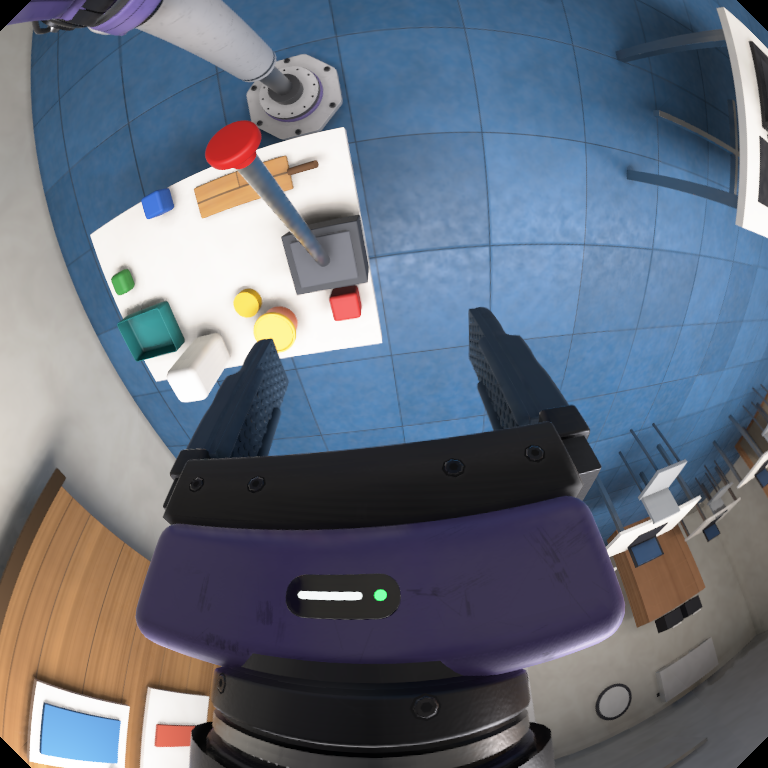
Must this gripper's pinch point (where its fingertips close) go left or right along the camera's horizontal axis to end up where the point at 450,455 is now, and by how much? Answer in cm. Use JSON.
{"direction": "right", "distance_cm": 2.0}

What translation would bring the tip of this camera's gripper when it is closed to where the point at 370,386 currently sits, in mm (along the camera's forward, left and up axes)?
(1516, 66, -32)

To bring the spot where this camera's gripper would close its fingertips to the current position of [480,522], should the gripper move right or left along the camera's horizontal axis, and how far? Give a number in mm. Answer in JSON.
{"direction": "right", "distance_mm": 23}

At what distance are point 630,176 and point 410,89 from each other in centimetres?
106.7

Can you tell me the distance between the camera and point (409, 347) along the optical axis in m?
1.53

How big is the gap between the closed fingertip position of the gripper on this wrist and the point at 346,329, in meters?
0.59

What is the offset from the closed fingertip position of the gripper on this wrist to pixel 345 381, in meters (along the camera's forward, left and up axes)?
(1.493, 0.197, -0.005)

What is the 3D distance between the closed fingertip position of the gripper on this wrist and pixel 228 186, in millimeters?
610

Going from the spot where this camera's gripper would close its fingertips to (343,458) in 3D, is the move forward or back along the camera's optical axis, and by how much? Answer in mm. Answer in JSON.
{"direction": "back", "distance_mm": 85}

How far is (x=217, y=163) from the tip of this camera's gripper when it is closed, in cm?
21.2

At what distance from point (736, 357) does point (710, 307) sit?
3.335 ft

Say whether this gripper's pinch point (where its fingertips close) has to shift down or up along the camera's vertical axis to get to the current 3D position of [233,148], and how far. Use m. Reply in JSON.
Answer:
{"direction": "up", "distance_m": 0.174}

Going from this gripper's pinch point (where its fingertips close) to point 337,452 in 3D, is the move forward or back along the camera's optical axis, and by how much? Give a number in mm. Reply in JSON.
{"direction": "back", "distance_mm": 83}

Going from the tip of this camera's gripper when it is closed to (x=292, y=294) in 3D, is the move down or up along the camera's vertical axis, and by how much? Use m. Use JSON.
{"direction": "up", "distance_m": 0.184}

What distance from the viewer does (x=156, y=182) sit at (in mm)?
944

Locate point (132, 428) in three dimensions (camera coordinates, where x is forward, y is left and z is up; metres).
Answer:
(1.651, 1.717, -0.304)

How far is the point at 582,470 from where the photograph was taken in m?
0.06

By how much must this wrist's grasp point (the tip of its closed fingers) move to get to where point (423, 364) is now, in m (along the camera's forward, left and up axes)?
(1.438, -0.207, 0.081)

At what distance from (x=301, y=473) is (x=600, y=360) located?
2.02m

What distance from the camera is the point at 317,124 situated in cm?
86.7
